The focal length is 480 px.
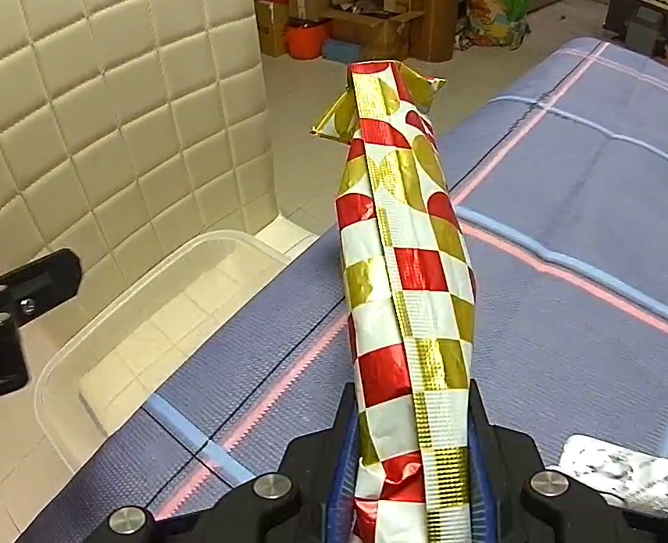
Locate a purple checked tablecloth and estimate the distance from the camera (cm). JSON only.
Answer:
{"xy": [644, 212], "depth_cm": 24.5}

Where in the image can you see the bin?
[112,334]

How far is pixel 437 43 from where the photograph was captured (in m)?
2.08

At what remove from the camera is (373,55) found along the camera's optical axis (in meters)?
2.07

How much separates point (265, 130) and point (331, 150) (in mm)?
1089

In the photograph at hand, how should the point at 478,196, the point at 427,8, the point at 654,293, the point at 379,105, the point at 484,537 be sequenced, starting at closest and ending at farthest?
the point at 484,537 → the point at 379,105 → the point at 654,293 → the point at 478,196 → the point at 427,8

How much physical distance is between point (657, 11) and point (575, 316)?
318.0cm

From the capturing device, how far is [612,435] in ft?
0.52

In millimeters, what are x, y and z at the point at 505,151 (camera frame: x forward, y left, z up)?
(288, -108, 78)

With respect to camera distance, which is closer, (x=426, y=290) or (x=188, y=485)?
(x=426, y=290)

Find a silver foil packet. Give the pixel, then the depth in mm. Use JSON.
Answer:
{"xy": [635, 472], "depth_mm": 119}

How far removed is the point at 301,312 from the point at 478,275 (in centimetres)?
8.4

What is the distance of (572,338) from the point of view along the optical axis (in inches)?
7.53

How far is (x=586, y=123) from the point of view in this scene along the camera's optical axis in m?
0.32

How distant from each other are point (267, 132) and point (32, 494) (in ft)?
3.09

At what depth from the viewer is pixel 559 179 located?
26.8 centimetres

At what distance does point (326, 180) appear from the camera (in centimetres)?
153.4

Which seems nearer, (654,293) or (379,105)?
(379,105)

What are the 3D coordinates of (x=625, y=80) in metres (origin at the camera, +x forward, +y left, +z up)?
(0.378, -0.277, 0.191)

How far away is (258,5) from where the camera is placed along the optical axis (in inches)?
84.05
